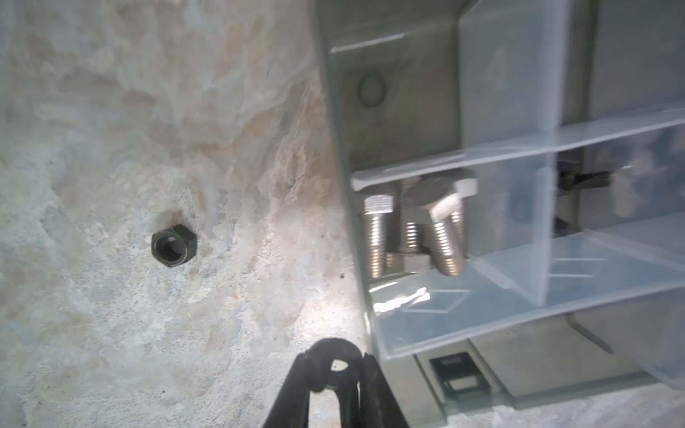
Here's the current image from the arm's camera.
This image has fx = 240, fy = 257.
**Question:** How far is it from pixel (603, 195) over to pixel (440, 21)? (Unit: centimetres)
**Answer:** 13.2

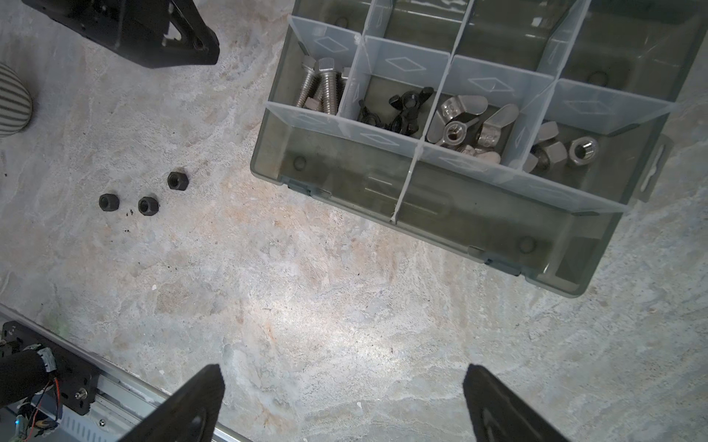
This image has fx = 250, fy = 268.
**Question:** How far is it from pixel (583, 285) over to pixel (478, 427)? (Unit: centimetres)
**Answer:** 16.9

